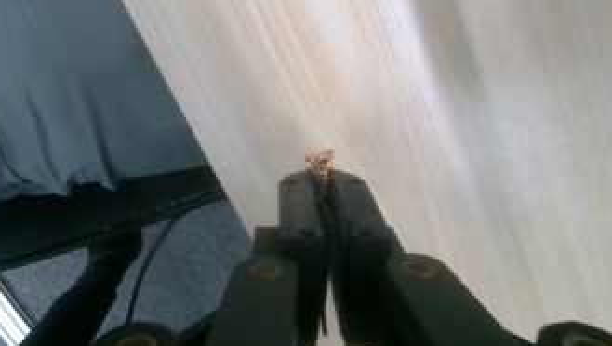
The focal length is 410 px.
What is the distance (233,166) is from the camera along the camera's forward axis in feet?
0.54

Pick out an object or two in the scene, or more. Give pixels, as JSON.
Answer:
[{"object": "tiny tan scrap", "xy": [320, 157]}]

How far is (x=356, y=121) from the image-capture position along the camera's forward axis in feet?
0.52

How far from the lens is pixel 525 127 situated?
157 millimetres

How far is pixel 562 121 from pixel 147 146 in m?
0.20

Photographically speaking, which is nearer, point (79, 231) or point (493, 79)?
point (493, 79)

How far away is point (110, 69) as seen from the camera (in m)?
0.19

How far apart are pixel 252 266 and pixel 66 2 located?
0.18m

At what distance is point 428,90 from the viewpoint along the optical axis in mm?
154

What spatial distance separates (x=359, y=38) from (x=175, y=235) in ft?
2.54

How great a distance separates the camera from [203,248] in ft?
2.80

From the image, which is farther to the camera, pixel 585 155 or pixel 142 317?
pixel 142 317

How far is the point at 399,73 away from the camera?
0.15 metres

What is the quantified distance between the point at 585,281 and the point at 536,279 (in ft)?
0.06

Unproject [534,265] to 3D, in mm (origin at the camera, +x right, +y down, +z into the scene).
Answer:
(95, 38, 173)

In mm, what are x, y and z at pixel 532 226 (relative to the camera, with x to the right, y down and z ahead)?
(91, 22, 168)

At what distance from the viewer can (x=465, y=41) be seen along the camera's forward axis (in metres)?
0.15

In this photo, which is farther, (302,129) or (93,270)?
(93,270)
